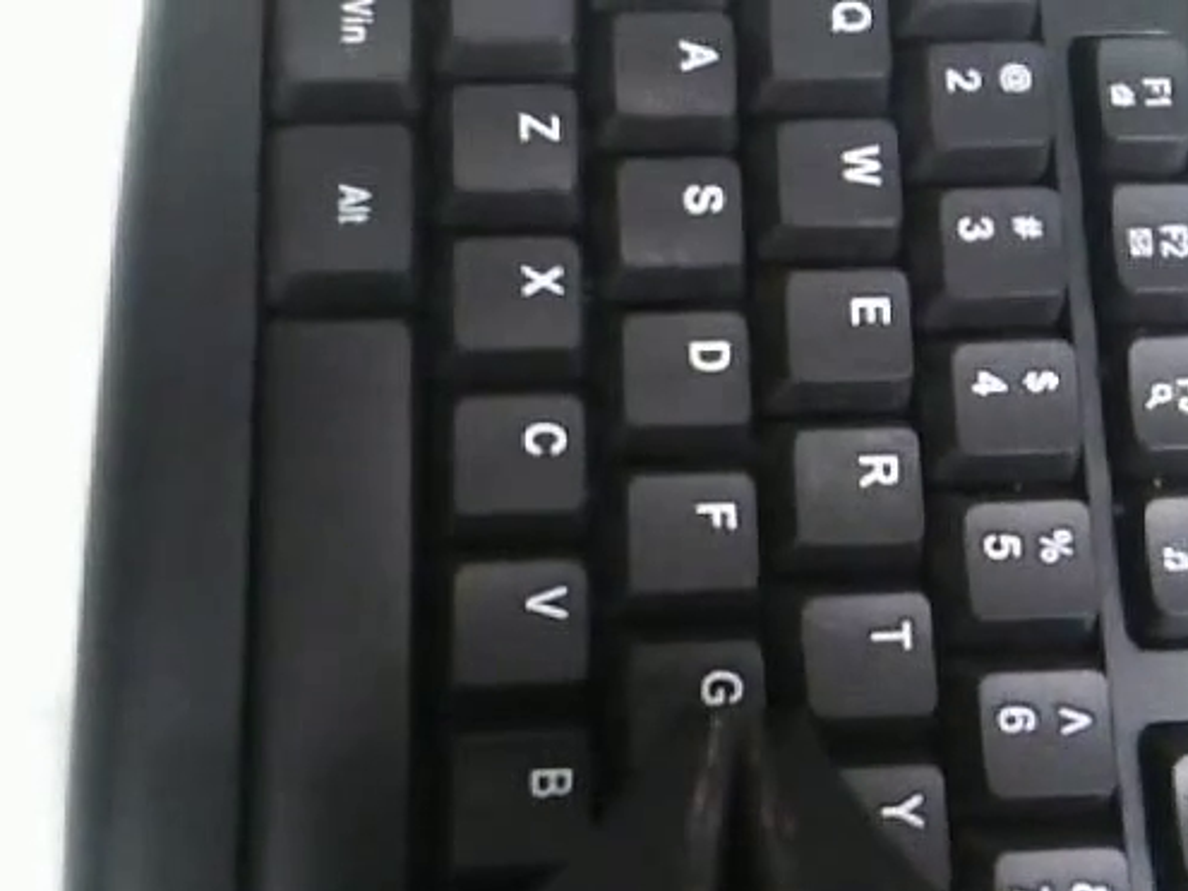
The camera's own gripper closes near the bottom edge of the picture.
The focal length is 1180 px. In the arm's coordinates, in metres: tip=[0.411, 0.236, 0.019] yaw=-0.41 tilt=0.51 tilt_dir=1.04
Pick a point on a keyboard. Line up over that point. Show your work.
Keyboard: pixel (596, 371)
Where the gripper would land: (728, 851)
Error right in the picture: about -0.016 m
Error up in the picture: about 0.053 m
Picture right, in the arm's axes = (cos(yaw), sin(yaw)) = (cos(-0.41), sin(-0.41)) = (0.917, -0.399)
Picture up, in the arm's axes = (-sin(yaw), cos(yaw)) = (0.399, 0.917)
Move = error right * picture right + error up * picture up = -0.016 * (0.917, -0.399) + 0.053 * (0.399, 0.917) = (0.006, 0.055) m
Target = tip + move = (0.411, 0.236) + (0.006, 0.055) = (0.417, 0.291) m
Length of the move = sqrt(0.006^2 + 0.055^2) = 0.055 m
Lined up before moving (within 0.02 m)? 0.055 >= 0.02, so no
